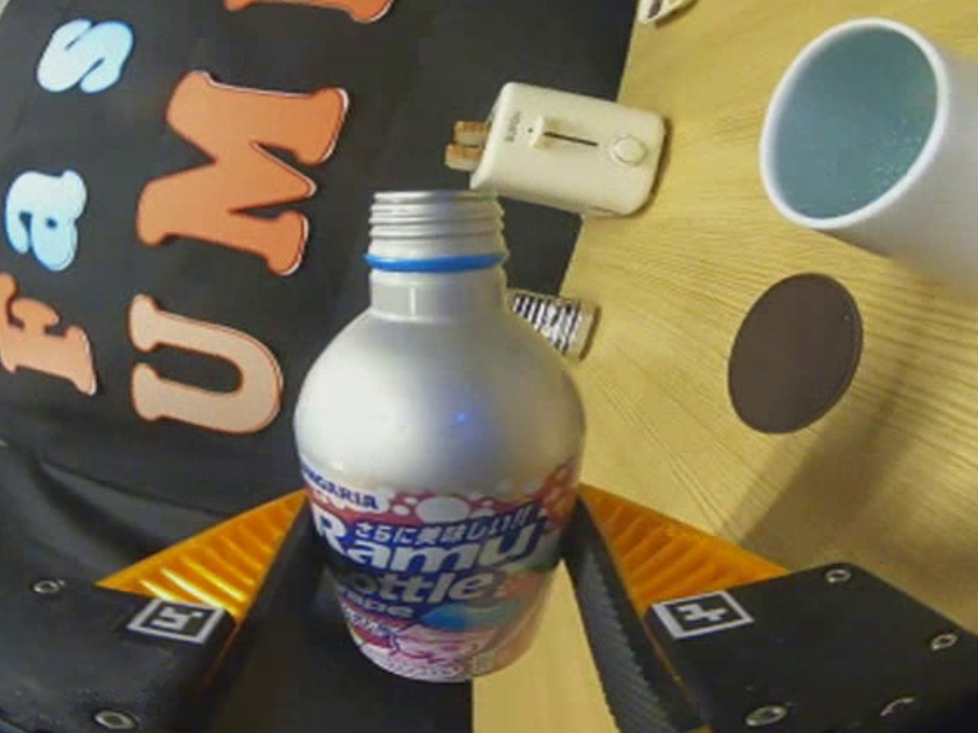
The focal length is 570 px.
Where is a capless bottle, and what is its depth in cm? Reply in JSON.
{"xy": [438, 429], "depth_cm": 9.8}
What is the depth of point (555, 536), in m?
0.116
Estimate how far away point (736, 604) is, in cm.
6.8
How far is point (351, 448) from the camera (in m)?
0.101
